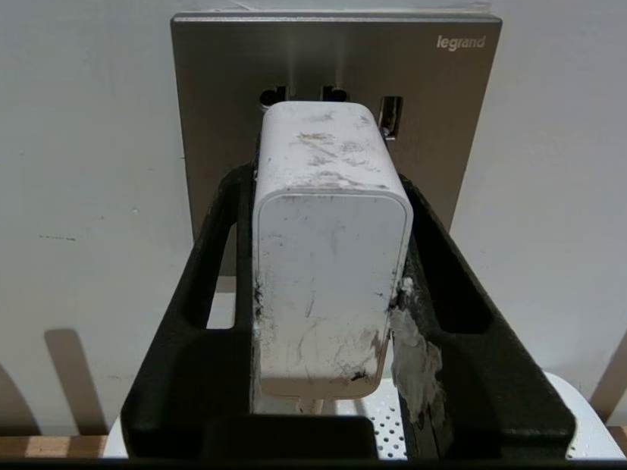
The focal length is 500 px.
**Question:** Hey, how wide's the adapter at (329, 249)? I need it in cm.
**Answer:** 3.0 centimeters.

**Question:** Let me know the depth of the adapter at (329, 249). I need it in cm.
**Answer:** 9.6 centimeters.

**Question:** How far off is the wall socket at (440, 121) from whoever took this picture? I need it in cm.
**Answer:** 15.1 centimeters.

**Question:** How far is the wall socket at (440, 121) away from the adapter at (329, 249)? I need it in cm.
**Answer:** 7.6 centimeters.

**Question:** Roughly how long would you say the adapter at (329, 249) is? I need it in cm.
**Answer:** 7.0 centimeters.

